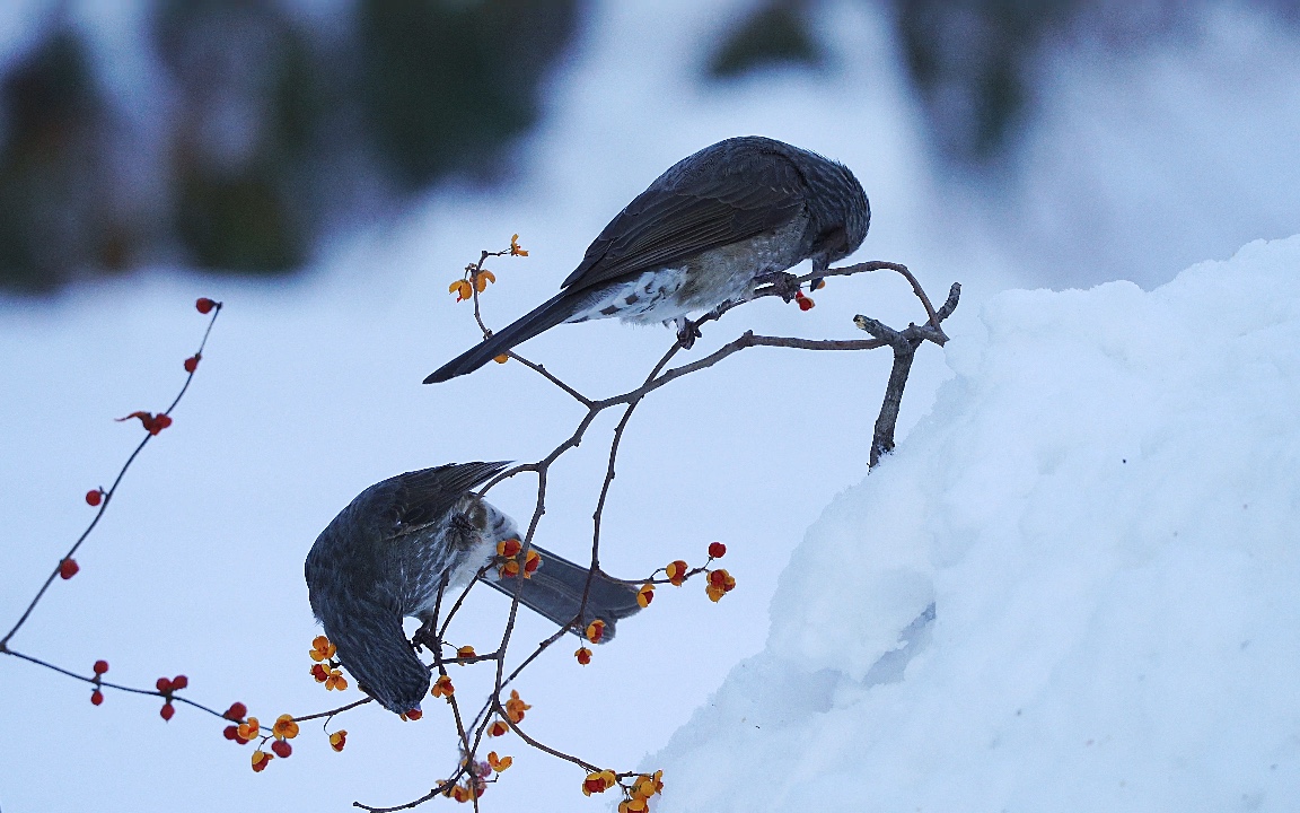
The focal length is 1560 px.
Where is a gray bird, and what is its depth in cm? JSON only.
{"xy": [701, 241], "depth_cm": 80.5}
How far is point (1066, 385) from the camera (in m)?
0.598
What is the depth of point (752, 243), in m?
0.831
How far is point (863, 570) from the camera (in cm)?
60.4
